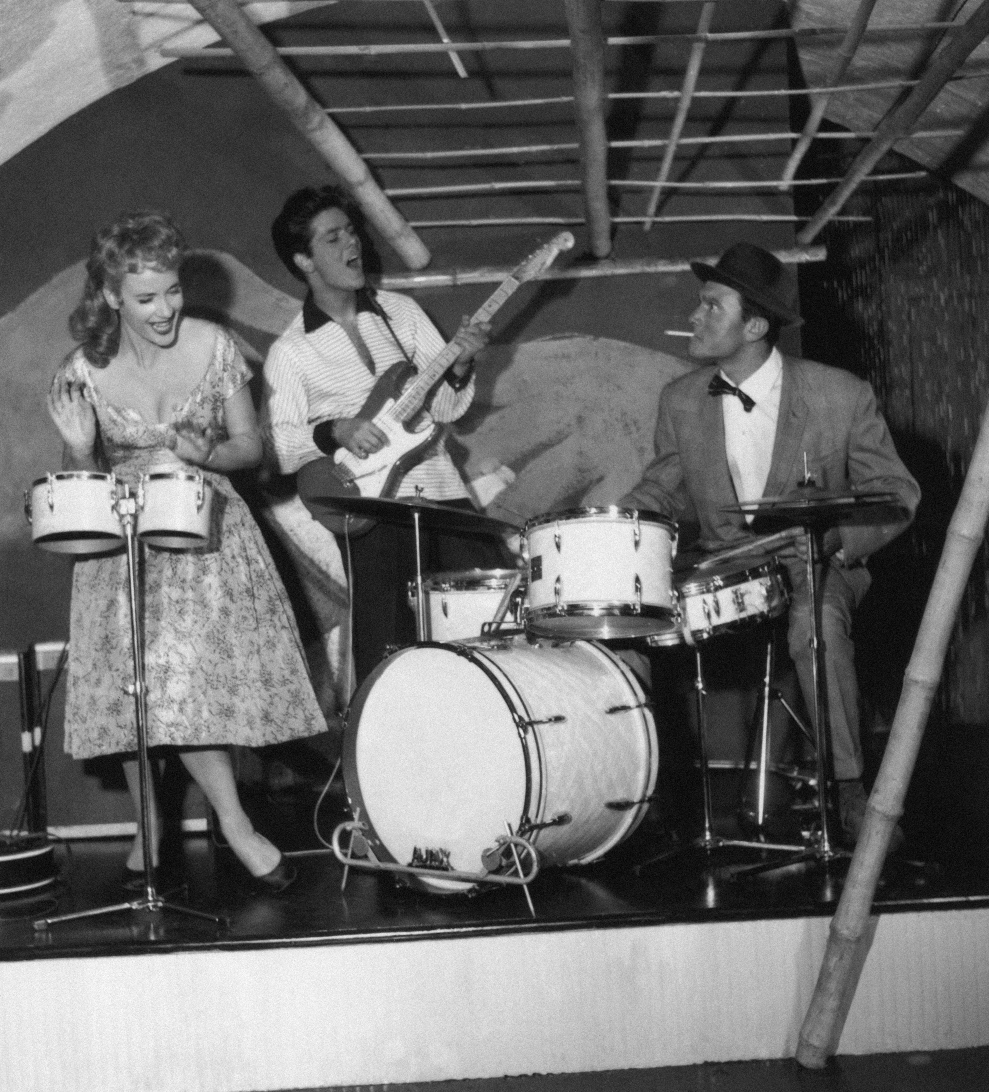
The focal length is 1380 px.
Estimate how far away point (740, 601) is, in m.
4.086
